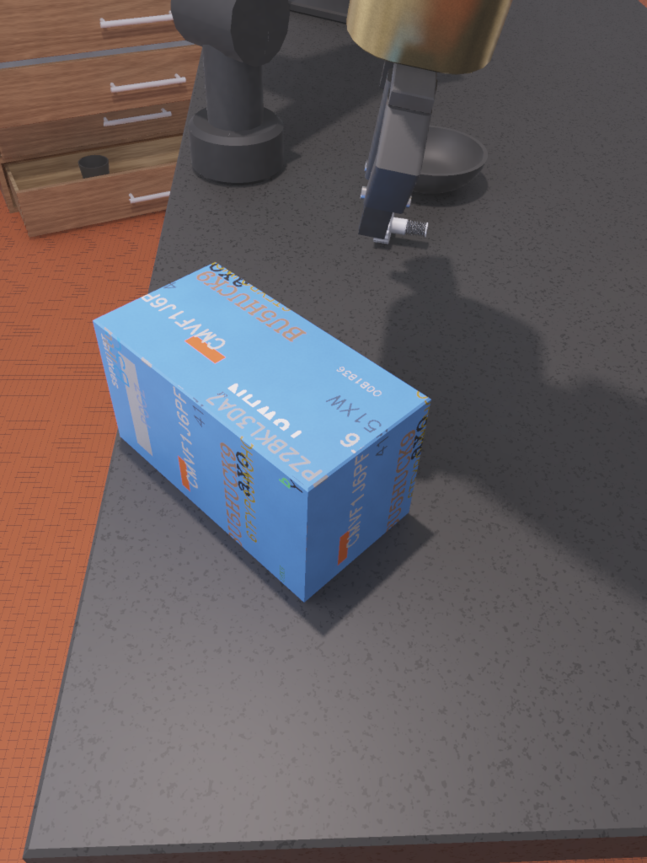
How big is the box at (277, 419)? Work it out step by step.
True size ≈ 14.3 cm
Edges: (141, 297), (393, 524)
Apparent size = √((393 - 141)² + (524 - 297)²) = 339 px
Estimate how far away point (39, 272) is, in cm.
163.0
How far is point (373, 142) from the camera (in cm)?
26.8
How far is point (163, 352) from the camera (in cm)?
27.9
